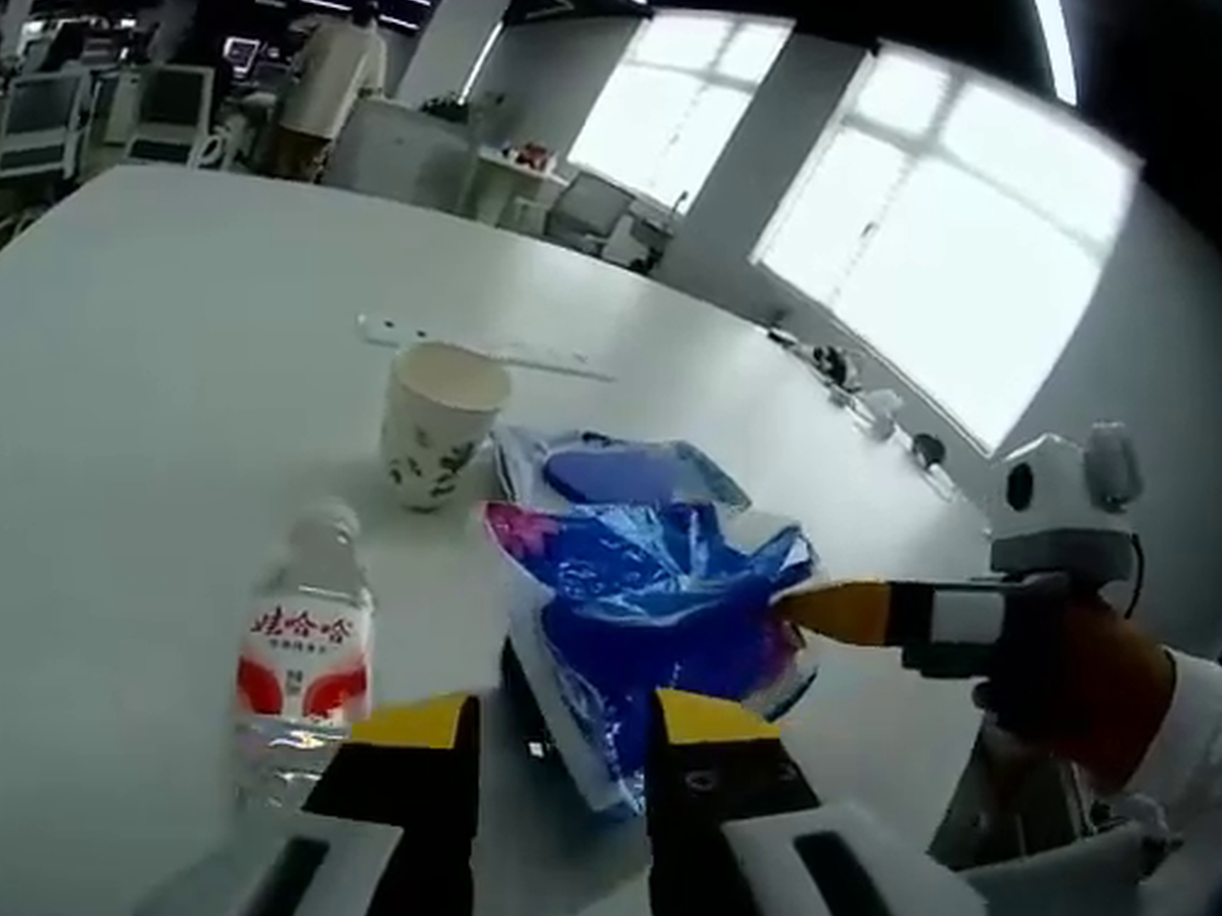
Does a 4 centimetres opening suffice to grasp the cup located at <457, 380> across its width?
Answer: no
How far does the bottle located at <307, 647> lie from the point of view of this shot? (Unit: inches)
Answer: 5.7 inches.
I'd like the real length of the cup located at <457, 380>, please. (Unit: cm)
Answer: That's around 9.2 centimetres.
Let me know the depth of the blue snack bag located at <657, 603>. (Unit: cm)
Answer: Around 16.2 centimetres.
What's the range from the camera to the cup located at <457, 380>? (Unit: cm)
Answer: The cup located at <457, 380> sits about 29.0 centimetres away.
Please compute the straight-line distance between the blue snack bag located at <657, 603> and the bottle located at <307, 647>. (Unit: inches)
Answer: Roughly 4.6 inches.
